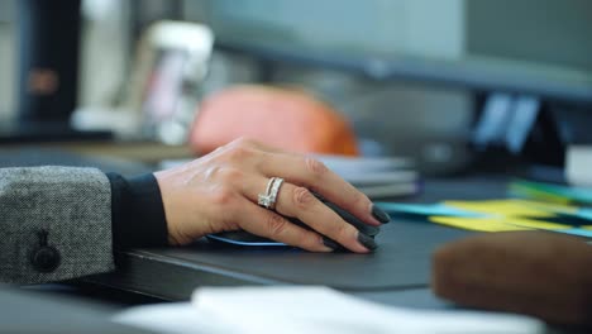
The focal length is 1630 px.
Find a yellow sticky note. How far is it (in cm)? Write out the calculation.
Position in the image: (501, 208)
Edge pixels: (444, 203), (554, 214)
Span in pixels = √((554 - 444)² + (214 - 203)²) = 111 px
Actual span ≈ 9.0 cm
Depth = focal length · actual span / span in pixels = 1630 · 9.0 / 111 = 132.2 cm
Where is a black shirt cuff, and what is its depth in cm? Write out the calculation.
Position in the image: (137, 211)
Edge pixels: (130, 179), (144, 246)
Span in pixels = √((144 - 130)² + (246 - 179)²) = 68 px
Actual span ≈ 4.8 cm
Depth = focal length · actual span / span in pixels = 1630 · 4.8 / 68 = 115.1 cm
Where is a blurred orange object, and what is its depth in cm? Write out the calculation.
Position in the image: (272, 120)
Edge pixels: (197, 115), (351, 128)
Span in pixels = √((351 - 197)² + (128 - 115)²) = 155 px
Actual span ≈ 16.8 cm
Depth = focal length · actual span / span in pixels = 1630 · 16.8 / 155 = 176.7 cm
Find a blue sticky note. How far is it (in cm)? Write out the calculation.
Position in the image: (425, 209)
Edge pixels: (376, 204), (483, 215)
Span in pixels = √((483 - 376)² + (215 - 204)²) = 108 px
Actual span ≈ 8.7 cm
Depth = focal length · actual span / span in pixels = 1630 · 8.7 / 108 = 131.3 cm
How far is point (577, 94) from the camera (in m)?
1.566
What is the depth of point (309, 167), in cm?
113.2
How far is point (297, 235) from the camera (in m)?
1.111
